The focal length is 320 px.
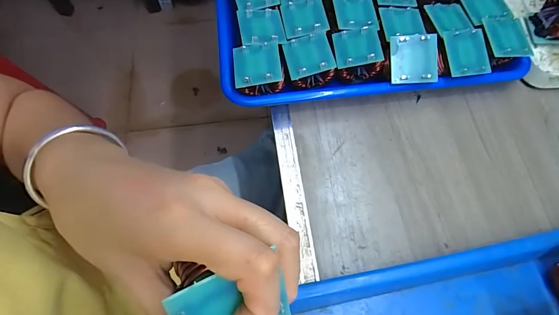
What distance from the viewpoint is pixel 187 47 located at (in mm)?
1446

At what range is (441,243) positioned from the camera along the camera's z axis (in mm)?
286

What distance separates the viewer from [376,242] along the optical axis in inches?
11.25

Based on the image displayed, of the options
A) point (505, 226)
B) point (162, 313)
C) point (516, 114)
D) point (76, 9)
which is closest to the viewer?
point (162, 313)

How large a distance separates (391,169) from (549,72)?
205 millimetres

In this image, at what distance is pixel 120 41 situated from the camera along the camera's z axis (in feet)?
4.999

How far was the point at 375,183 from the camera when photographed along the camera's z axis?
12.21 inches

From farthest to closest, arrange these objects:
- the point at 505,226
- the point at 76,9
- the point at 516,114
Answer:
1. the point at 76,9
2. the point at 516,114
3. the point at 505,226

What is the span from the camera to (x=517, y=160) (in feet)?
1.050

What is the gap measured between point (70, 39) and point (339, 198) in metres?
1.722

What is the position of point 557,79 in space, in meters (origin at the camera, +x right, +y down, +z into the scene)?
(0.302, -0.084, 0.335)

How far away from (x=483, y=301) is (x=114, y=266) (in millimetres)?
283

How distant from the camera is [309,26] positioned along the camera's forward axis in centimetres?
32.8

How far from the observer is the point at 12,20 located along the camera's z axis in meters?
1.493

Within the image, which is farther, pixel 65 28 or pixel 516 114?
pixel 65 28

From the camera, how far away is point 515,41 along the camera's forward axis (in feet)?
1.052

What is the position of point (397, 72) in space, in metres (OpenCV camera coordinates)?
(0.118, -0.085, 0.312)

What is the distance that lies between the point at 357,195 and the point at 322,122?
8.8 cm

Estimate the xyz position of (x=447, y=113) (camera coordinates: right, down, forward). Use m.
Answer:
(0.184, -0.048, 0.341)

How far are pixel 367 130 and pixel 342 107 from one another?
0.037 metres

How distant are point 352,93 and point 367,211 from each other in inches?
4.68

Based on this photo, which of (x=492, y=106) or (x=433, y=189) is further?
(x=492, y=106)

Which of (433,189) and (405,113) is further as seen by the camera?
(405,113)
